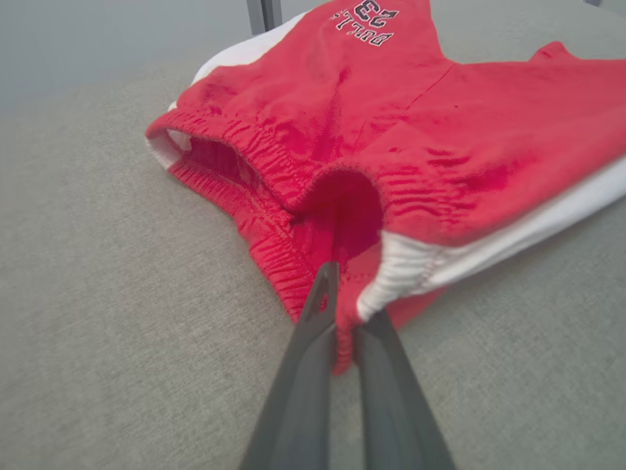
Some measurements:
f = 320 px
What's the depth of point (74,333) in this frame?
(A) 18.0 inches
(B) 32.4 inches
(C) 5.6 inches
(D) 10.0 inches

(C)

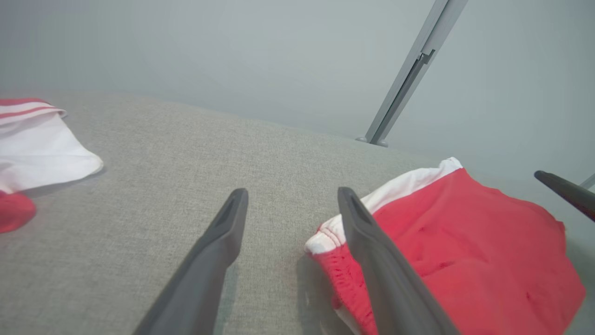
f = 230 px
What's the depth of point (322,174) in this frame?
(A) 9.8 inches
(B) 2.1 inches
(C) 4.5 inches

(A)

